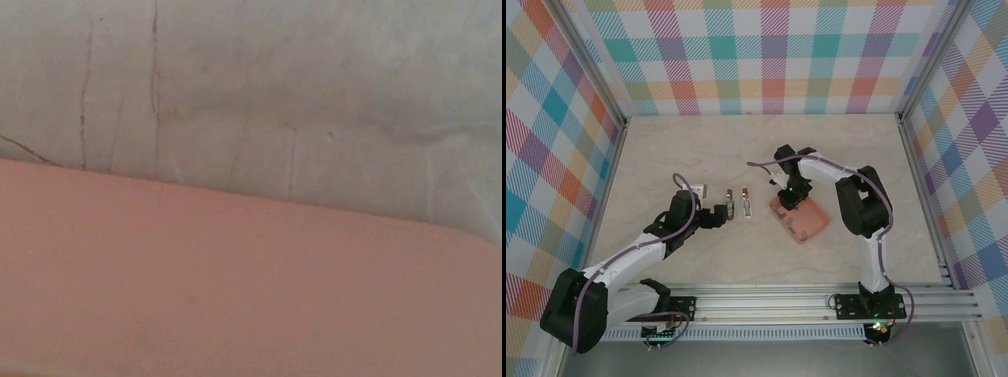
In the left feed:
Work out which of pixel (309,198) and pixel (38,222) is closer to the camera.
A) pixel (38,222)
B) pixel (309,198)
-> A
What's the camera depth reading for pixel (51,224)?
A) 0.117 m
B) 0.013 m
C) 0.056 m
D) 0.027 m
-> C
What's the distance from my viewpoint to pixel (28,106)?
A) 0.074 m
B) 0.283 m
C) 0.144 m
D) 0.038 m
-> A
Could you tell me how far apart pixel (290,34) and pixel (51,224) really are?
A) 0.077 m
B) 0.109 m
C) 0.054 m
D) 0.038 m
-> D
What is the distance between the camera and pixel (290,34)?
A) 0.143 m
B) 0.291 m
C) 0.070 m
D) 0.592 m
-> C
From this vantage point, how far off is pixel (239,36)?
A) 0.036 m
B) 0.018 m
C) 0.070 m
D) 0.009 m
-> C
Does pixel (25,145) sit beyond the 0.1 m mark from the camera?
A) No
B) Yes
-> A
